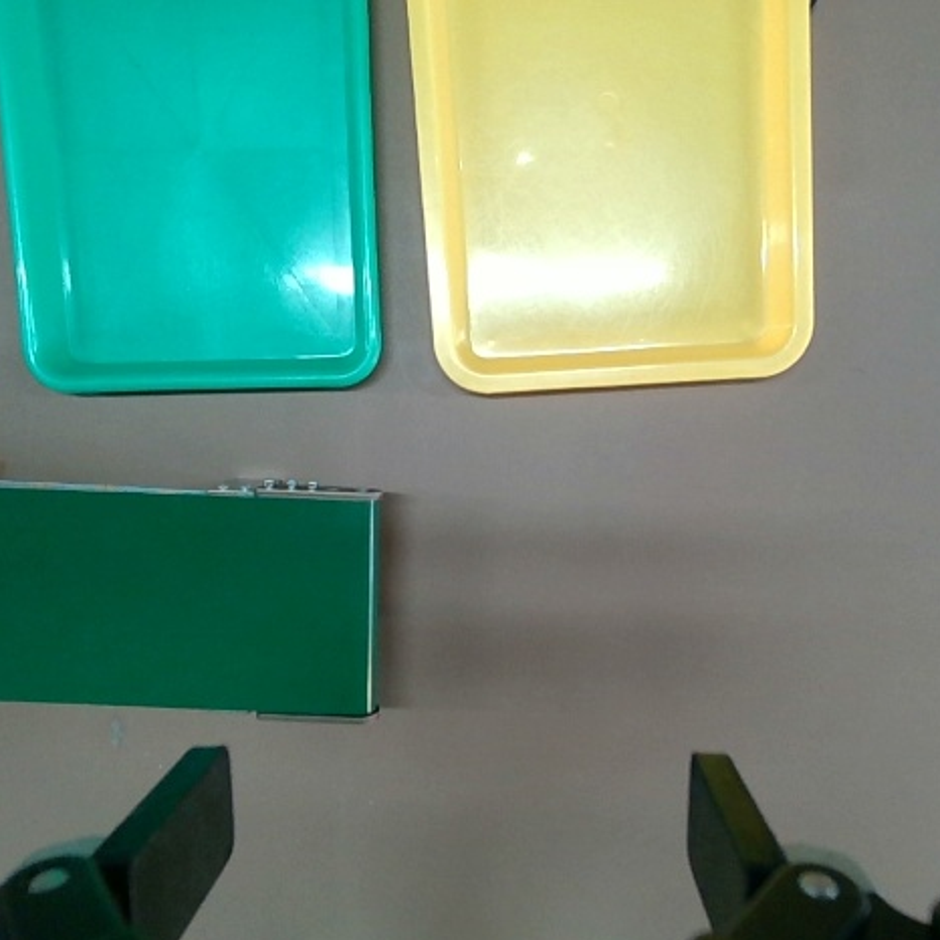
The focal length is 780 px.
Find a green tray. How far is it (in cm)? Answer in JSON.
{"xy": [188, 136], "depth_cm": 54.9}
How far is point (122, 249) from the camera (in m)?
0.560
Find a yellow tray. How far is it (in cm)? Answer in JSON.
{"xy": [616, 150], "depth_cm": 54.9}
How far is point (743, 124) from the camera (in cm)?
54.6
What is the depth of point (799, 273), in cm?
54.2
